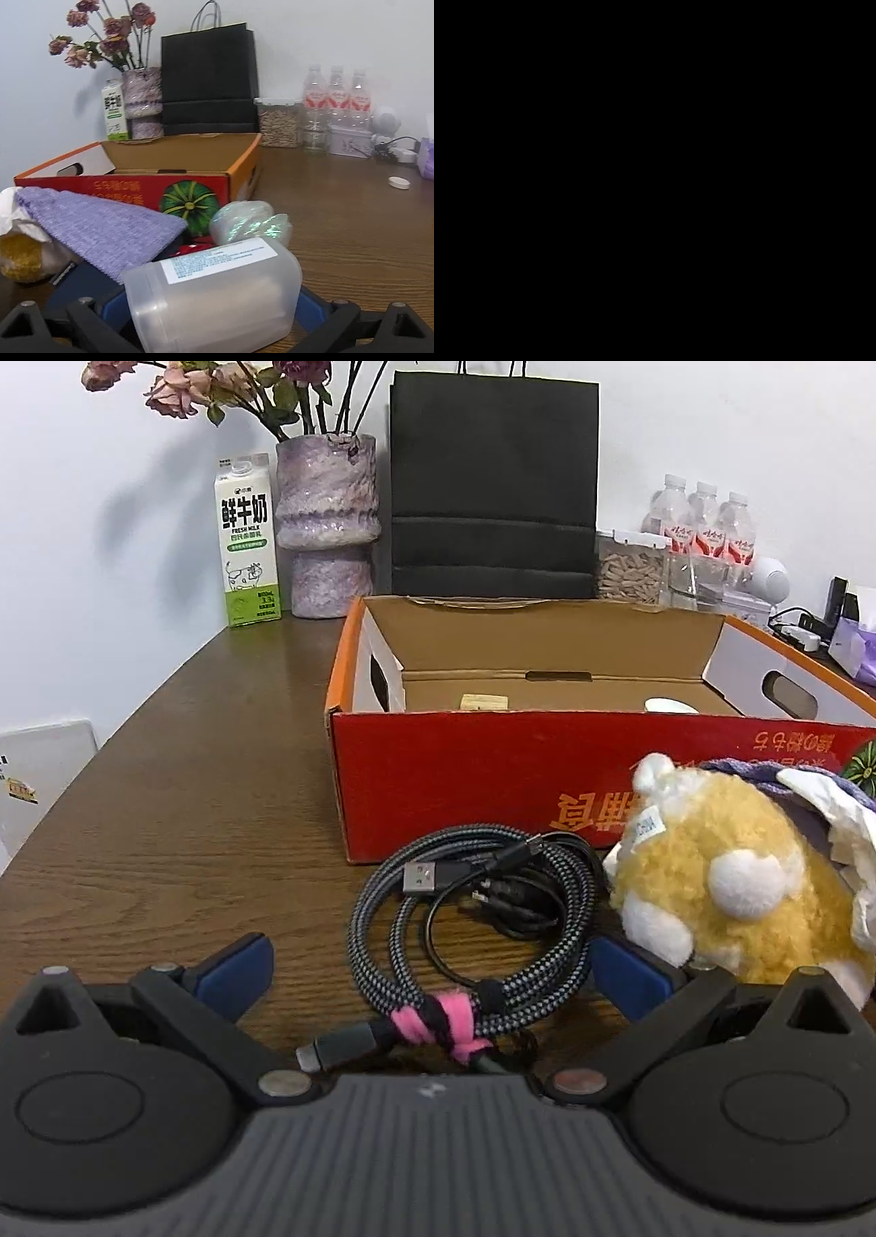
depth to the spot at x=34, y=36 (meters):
0.917
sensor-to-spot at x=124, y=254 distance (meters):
0.180
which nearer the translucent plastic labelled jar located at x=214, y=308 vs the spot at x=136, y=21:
translucent plastic labelled jar located at x=214, y=308
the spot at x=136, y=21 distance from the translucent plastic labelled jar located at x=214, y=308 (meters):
0.731
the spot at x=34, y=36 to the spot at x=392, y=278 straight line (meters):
1.473
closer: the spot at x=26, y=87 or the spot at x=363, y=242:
spot at x=363, y=242
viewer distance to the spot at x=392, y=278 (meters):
0.185
